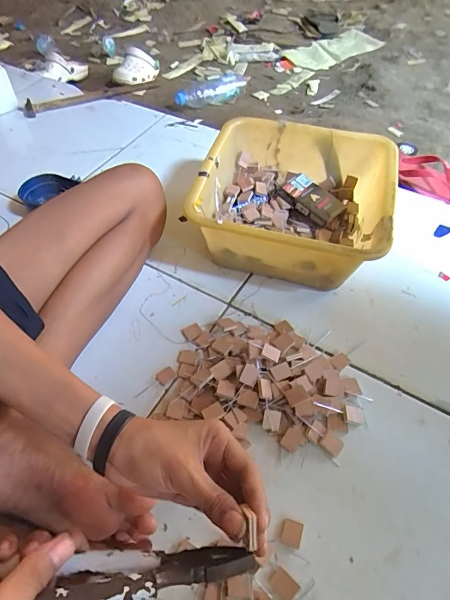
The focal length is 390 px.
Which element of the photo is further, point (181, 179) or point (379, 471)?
point (181, 179)

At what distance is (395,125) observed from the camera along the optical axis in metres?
1.037

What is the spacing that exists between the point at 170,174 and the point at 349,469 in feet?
2.061

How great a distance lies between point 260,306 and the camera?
58.1 centimetres

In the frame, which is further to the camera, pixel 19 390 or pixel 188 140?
pixel 188 140

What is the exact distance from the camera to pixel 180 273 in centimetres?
62.0

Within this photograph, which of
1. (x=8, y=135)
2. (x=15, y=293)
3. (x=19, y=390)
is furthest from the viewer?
(x=8, y=135)

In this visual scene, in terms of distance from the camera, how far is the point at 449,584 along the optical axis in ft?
1.319

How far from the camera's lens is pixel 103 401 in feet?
1.099

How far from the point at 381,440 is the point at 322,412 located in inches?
3.00

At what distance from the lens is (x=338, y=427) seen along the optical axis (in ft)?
1.595

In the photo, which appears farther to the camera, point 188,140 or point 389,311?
point 188,140

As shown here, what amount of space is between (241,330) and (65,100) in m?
0.765

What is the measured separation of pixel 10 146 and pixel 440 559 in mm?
1060

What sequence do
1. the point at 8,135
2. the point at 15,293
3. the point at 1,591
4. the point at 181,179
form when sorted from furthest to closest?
the point at 8,135
the point at 181,179
the point at 15,293
the point at 1,591

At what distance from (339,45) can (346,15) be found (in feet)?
1.060

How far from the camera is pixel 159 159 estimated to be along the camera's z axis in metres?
0.848

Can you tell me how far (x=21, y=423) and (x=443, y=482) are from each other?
470 mm

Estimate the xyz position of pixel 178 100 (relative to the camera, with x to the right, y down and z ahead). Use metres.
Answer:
(-0.136, -0.572, 1.120)

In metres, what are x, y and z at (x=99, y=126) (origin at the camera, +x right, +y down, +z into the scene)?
(-0.302, -0.414, 0.916)

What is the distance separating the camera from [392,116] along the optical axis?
43.09 inches

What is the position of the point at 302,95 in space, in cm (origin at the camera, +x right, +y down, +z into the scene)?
(23.0, -62.4, 122.4)

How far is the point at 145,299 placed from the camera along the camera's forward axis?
1.938 feet
